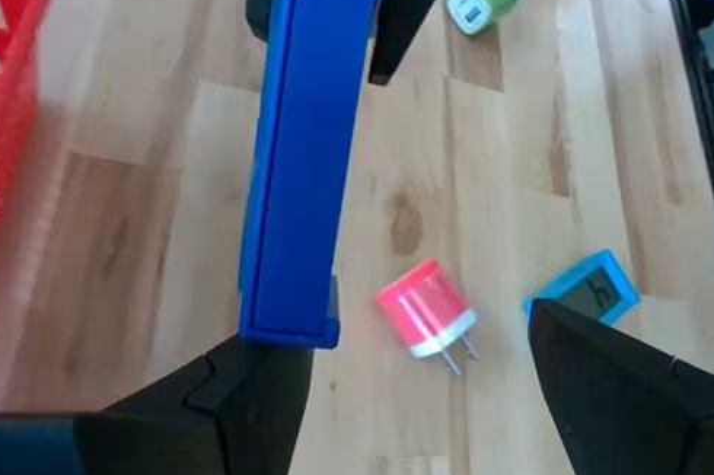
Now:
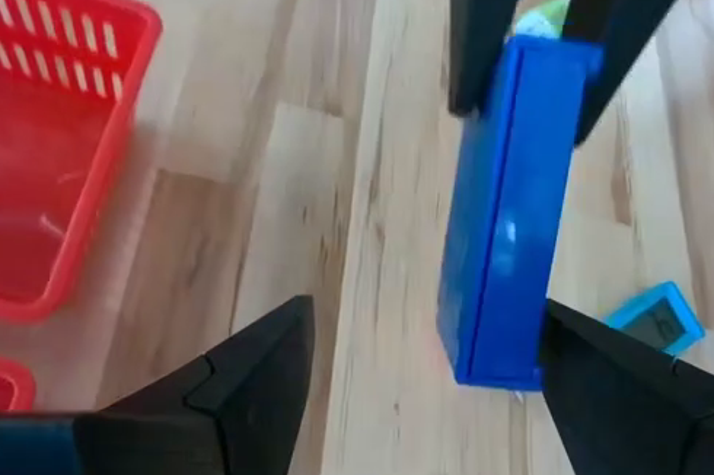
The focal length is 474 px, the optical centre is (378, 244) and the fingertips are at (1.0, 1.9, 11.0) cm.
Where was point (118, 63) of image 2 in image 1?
[5, 35]
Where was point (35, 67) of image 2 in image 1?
out of view
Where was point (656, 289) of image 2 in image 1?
[593, 257]
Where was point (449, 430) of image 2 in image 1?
[388, 409]
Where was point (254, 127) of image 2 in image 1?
[174, 107]
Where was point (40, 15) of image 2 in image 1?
out of view
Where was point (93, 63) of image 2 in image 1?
out of view
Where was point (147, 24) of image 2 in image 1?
out of view
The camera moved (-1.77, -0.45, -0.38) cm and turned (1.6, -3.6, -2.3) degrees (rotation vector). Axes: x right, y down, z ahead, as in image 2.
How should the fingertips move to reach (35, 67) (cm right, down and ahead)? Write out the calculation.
Same point in image 1: out of view, so can't triangulate
Depth ≈ 19.2 cm
Right of the camera ≈ -14.1 cm
Down from the camera ≈ -7.3 cm
Offset = (right, down, depth) - fingertips = (-14.1, -7.3, 19.2) - (1.0, 1.9, 11.0) = (-15.1, -9.2, 8.2) cm
Would closing now pinch that exact spot? no
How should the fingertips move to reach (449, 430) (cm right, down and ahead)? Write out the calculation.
Same point in image 1: (388, 409)
Lens distortion: small
Without the rotation = (388, 409) rotated by (-1.6, 3.6, 2.3) degrees = (411, 425)
Shift in x = 411 - 449 = -38 px
Pixels from centre = 411 - 378 = 33 px
Depth = (focal length × move right - pixels from centre × move ahead) / shift = (474 × (-1.77) - 33 × (-0.38)) / (-38) = (-838.98 - (-12.54)) / (-38) = -826.44 / (-38) = 21.7 cm
Right of the camera = (x - centre x) × depth / focal length = (449 - 378) × 21.7 / 474 = 3.3 cm
Down from the camera = (y - centre y) × depth / focal length = (430 - 244) × 21.7 / 474 = 8.5 cm
Offset = (right, down, depth) - fingertips = (3.3, 8.5, 21.7) - (1.0, 1.9, 11.0) = (2.3, 6.6, 10.7) cm
Would closing now pinch that exact spot? no
